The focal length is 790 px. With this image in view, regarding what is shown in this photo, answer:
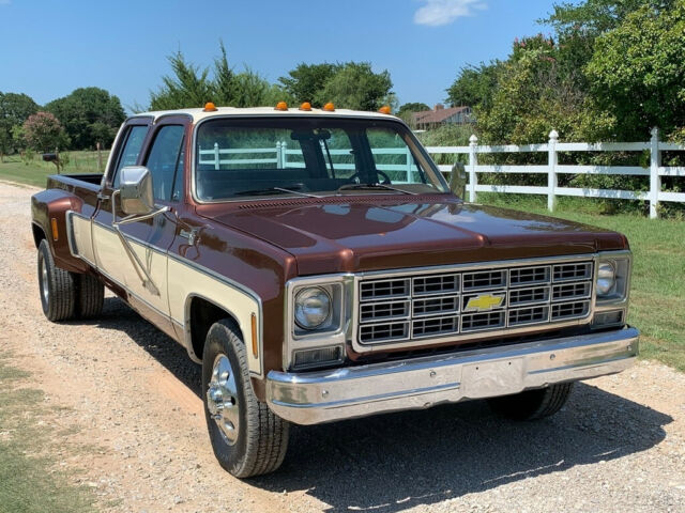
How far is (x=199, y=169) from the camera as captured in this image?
4766mm

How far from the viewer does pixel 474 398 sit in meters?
3.70

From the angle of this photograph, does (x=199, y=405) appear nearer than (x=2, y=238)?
Yes

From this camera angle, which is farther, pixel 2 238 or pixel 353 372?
pixel 2 238

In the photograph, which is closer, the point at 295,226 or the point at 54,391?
the point at 295,226

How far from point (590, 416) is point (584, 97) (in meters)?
14.6

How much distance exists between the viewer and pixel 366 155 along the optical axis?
546 centimetres

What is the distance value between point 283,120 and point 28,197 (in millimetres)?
18996

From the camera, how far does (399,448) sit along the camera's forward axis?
4523mm

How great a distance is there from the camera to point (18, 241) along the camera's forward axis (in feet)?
43.7

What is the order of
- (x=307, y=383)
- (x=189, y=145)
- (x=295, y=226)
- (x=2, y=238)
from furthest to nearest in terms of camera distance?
(x=2, y=238) → (x=189, y=145) → (x=295, y=226) → (x=307, y=383)

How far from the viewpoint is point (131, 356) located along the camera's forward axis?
6.44 metres

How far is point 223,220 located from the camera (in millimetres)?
4340

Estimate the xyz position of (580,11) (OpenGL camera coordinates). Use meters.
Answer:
(6.68, 6.89, -22.06)

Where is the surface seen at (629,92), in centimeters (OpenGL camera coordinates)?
(508, 290, -1390)

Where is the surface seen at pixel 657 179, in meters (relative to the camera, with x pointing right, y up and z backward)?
(5.49, 1.35, -13.71)

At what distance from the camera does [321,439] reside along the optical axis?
4660 millimetres

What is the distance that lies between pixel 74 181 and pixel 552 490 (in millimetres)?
5087

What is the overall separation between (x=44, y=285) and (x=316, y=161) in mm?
3815

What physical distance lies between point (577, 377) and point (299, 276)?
5.17 ft

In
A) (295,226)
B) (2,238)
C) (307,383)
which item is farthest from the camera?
(2,238)

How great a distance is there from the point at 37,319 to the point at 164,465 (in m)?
4.04

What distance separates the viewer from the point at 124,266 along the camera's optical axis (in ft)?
18.2
